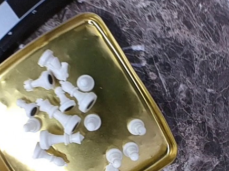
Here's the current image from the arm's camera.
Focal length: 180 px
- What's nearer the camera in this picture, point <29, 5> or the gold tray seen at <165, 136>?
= point <29, 5>
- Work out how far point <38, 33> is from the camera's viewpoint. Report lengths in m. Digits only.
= 0.169
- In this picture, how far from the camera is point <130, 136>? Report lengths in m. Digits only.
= 0.174
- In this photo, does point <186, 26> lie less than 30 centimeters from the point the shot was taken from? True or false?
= True.
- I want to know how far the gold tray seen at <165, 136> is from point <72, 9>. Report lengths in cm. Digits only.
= 16.4
